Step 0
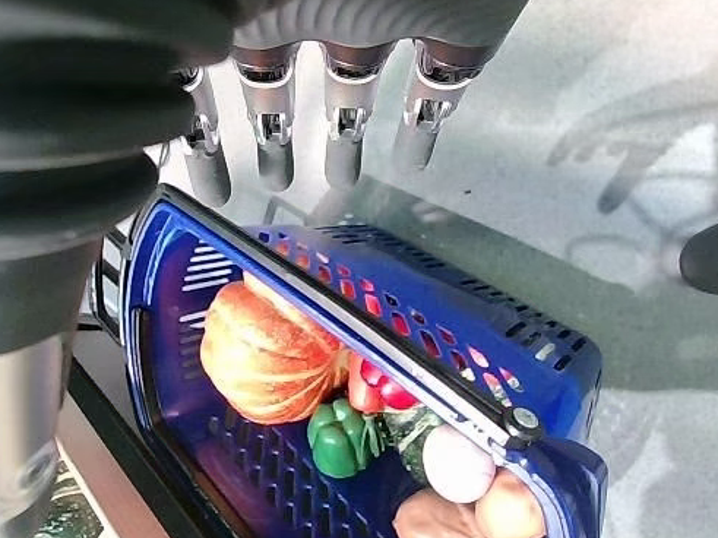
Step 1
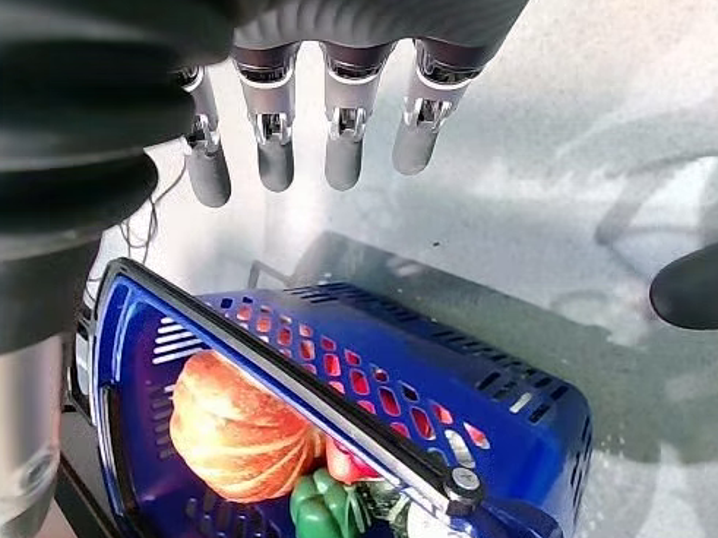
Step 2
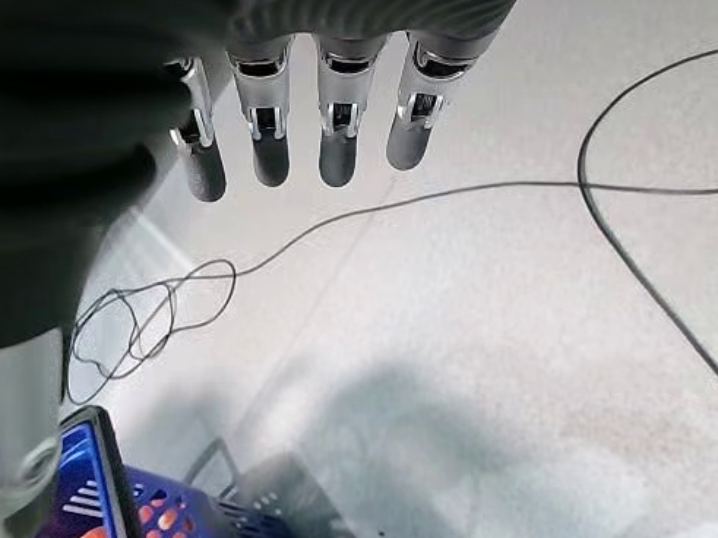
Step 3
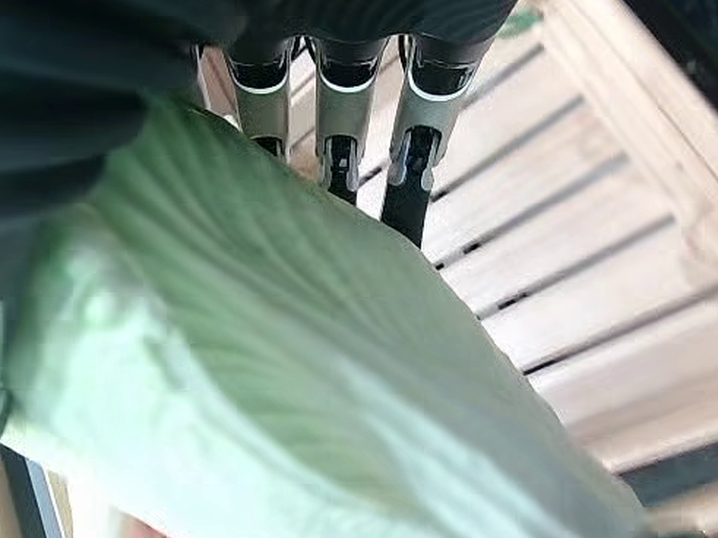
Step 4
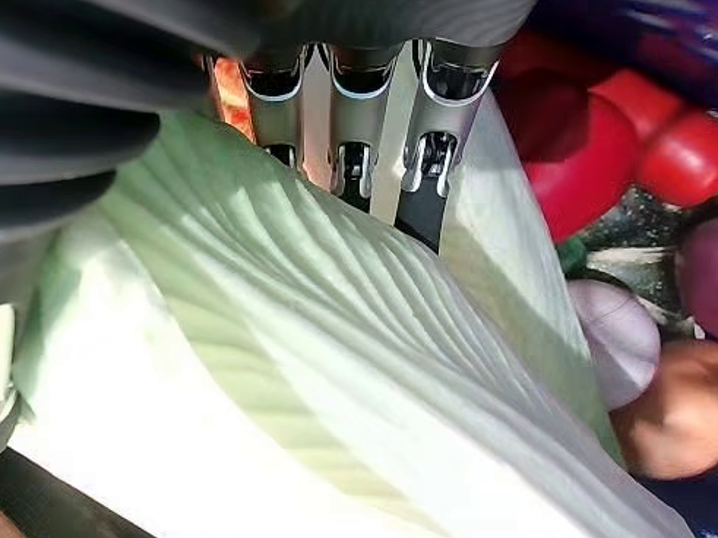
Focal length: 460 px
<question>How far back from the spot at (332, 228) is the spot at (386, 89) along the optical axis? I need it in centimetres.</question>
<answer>3.0</answer>
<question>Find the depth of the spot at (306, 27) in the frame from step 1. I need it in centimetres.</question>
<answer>8.2</answer>
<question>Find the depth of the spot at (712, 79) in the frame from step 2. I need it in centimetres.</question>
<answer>67.6</answer>
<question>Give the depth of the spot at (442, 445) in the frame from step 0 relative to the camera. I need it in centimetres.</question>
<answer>46.0</answer>
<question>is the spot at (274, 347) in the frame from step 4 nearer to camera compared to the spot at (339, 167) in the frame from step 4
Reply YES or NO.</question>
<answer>YES.</answer>
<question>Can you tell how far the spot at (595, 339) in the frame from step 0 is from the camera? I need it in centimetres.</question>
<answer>59.5</answer>
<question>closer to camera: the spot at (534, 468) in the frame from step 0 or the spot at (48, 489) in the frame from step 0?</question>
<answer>spot at (48, 489) in the frame from step 0</answer>
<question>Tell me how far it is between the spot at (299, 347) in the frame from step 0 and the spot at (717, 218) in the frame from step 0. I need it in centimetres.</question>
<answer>44.3</answer>
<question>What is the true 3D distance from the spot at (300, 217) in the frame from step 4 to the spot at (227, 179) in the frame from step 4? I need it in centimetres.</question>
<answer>1.7</answer>
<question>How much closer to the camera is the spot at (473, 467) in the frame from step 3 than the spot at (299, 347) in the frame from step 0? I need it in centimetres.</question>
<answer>36.3</answer>
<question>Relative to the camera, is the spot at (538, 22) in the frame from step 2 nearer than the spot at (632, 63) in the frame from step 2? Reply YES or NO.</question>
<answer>NO.</answer>
